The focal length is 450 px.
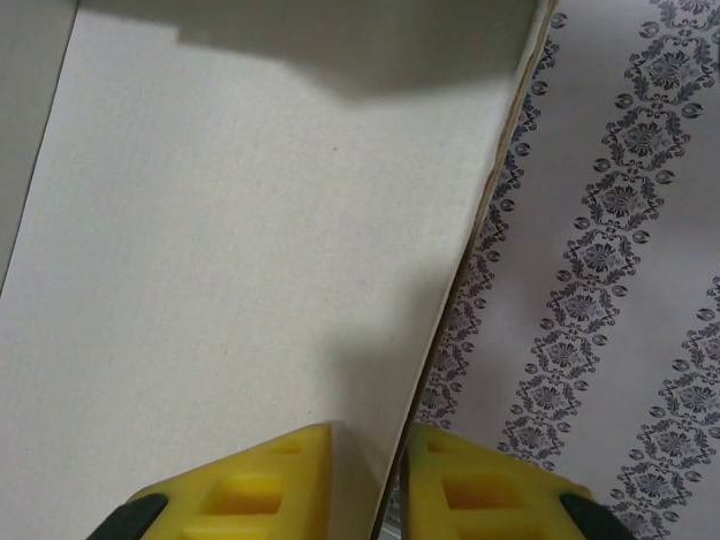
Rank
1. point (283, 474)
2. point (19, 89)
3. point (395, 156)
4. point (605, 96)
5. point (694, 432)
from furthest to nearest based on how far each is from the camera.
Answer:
point (694, 432) → point (605, 96) → point (19, 89) → point (395, 156) → point (283, 474)

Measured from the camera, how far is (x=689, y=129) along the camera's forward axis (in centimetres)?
41.0

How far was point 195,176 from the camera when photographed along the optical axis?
0.114 meters

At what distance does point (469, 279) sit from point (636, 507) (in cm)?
33.2

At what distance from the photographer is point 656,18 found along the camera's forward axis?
15.67 inches

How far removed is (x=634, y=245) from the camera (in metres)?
0.454

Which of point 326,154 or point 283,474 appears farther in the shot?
point 326,154

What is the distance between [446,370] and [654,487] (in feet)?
0.868

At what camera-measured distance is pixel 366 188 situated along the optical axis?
0.096 metres

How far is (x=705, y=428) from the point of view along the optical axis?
47.2 centimetres

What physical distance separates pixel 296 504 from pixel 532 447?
576 millimetres

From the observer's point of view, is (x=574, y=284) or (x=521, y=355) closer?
(x=574, y=284)

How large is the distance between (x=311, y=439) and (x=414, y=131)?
63mm

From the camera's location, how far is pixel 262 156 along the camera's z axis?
10.7cm

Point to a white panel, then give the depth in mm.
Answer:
(242, 248), 109 mm

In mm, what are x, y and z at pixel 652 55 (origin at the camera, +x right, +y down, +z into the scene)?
(262, -192, 406)

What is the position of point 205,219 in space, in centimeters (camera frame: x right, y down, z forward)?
(-3.9, -1.3, 11.3)

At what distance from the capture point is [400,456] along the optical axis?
0.077m
